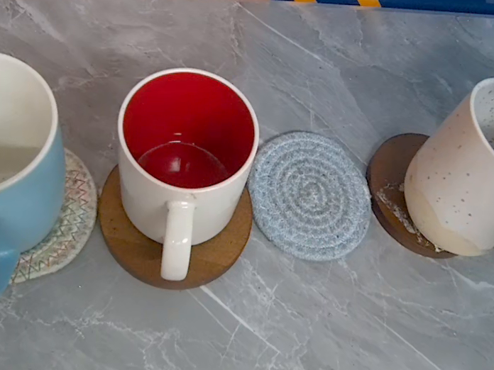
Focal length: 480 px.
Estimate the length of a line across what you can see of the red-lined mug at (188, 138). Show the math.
Real size ≈ 11.9 cm
Edge pixels: (188, 69), (188, 266)
Apparent size = 266 - 69 = 197 px
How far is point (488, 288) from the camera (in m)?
0.388
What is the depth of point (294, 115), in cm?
43.1
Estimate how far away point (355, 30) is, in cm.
50.7
